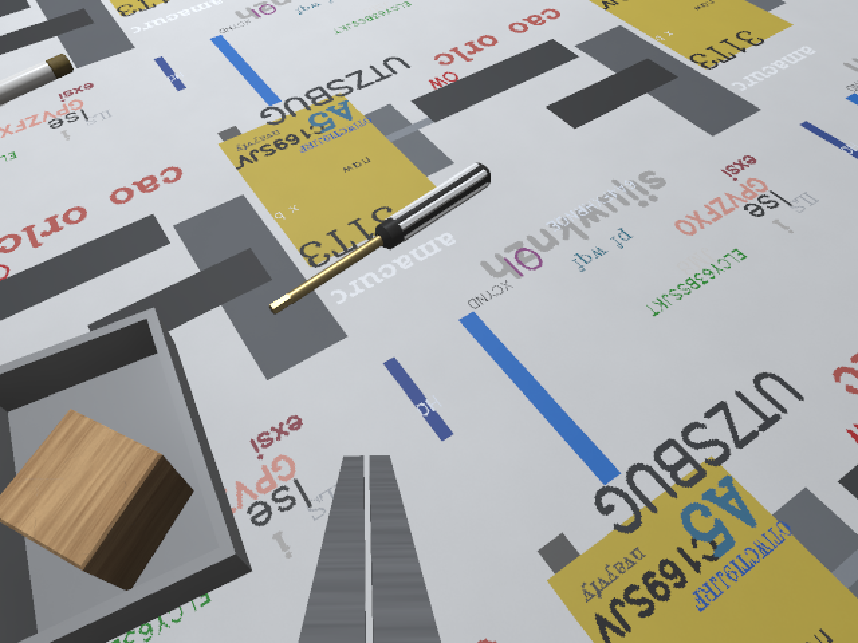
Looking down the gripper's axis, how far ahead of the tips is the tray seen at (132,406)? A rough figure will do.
13 centimetres
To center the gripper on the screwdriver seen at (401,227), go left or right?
right
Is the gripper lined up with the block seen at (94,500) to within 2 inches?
no
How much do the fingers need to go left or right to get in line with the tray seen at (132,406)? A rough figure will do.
10 centimetres to the left
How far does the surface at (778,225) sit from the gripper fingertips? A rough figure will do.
29 centimetres
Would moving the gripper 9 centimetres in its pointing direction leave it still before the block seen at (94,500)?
no
